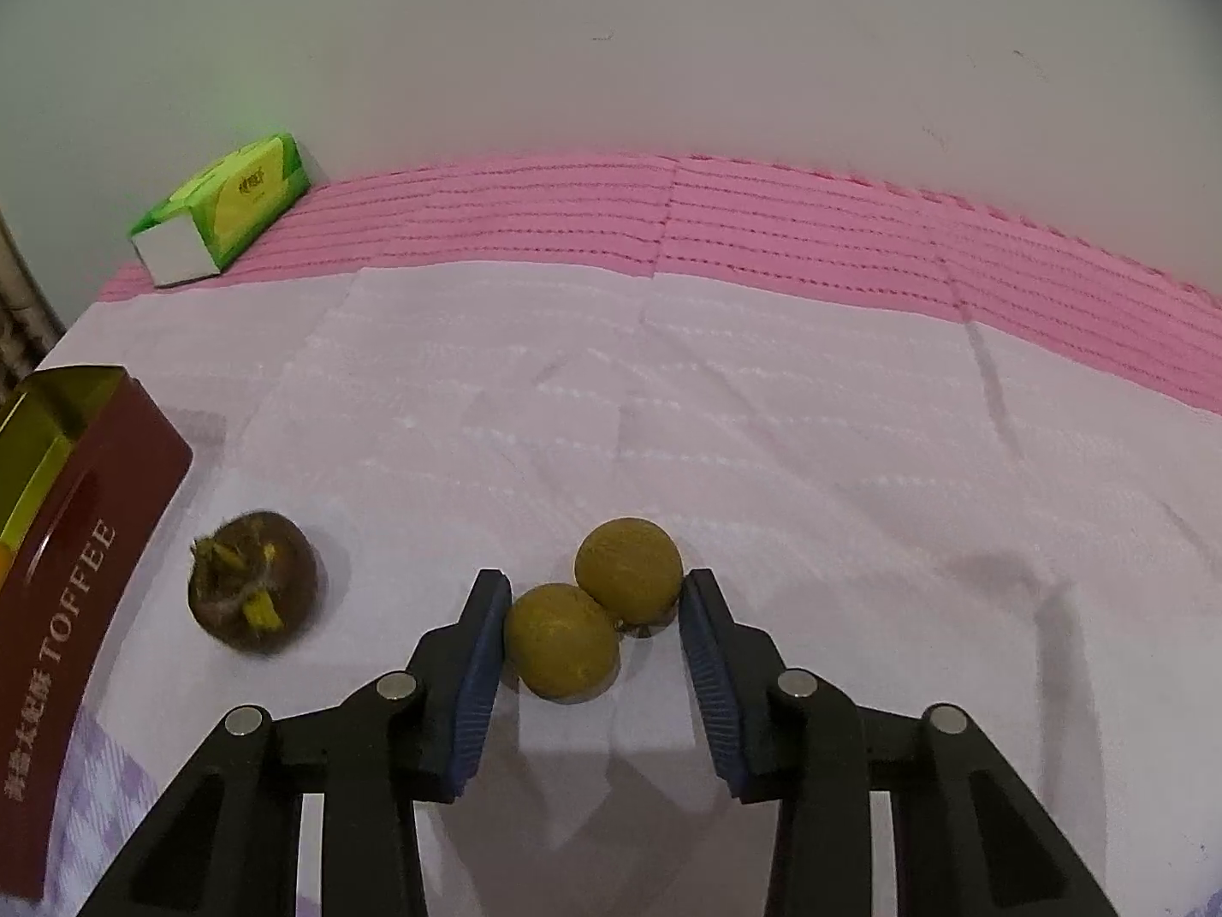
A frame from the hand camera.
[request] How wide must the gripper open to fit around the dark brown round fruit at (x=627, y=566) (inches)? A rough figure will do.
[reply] 1 inch.
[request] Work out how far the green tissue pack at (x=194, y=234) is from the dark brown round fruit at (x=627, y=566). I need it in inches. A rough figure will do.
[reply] 14 inches.
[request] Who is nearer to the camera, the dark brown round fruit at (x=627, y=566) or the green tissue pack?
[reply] The dark brown round fruit.
